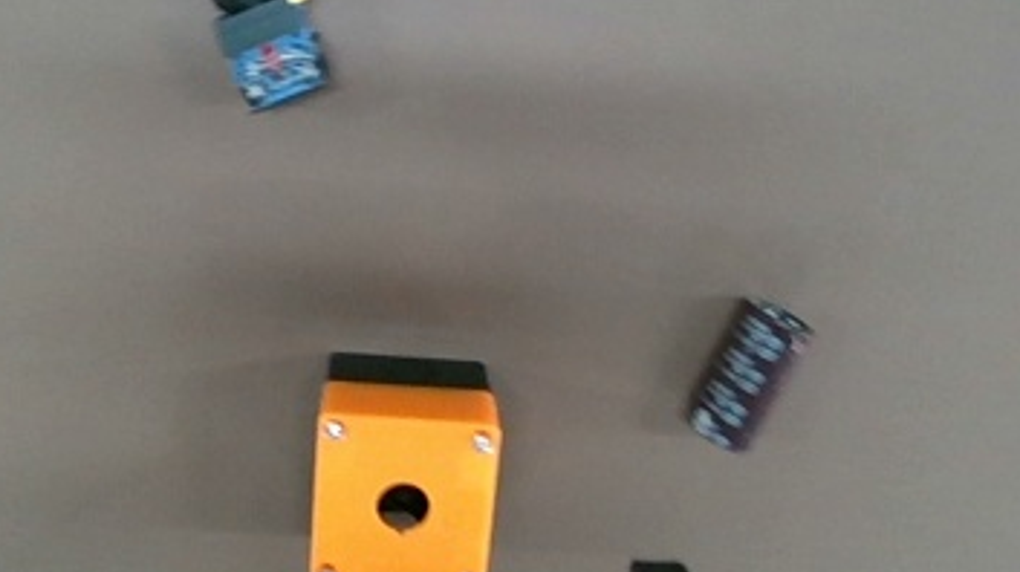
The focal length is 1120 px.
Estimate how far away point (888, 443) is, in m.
0.507
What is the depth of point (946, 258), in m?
0.485
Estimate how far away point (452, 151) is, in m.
0.476
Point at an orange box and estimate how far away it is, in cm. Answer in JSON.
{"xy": [411, 437], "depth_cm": 44.6}
